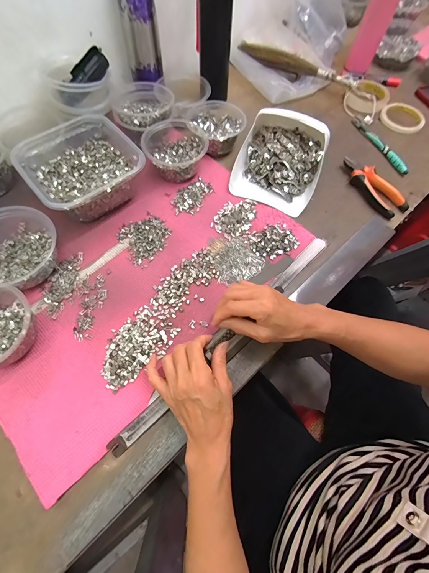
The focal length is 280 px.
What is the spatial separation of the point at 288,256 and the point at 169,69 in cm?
50.3

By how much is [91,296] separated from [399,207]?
570 millimetres

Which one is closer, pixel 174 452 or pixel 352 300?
pixel 174 452

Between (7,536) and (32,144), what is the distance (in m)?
0.54

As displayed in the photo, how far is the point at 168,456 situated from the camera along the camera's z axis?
13.66 inches

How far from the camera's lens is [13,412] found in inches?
13.78

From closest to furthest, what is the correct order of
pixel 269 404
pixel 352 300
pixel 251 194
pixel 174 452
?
pixel 174 452, pixel 251 194, pixel 269 404, pixel 352 300

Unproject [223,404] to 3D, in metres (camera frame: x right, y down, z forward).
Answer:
(0.011, 0.138, 0.323)

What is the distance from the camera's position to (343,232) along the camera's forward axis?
0.50 metres

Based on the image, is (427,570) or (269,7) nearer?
(427,570)

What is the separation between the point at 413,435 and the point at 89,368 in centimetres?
56.4

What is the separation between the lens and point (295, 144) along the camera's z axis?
1.692 ft

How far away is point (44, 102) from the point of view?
49.6 centimetres

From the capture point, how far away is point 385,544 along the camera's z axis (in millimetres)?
249

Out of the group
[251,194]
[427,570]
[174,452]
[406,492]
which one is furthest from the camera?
[251,194]

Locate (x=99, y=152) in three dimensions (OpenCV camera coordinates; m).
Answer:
(-0.211, -0.247, 0.508)

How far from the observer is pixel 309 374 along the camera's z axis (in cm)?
103.9

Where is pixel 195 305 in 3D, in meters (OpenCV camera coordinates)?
(-0.029, 0.028, 0.421)

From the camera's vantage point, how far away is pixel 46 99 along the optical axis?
0.49 m

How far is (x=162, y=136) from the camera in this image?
548mm

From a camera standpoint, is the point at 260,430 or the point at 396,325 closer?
the point at 396,325

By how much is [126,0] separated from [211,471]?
74.2 centimetres

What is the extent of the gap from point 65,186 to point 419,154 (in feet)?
2.37
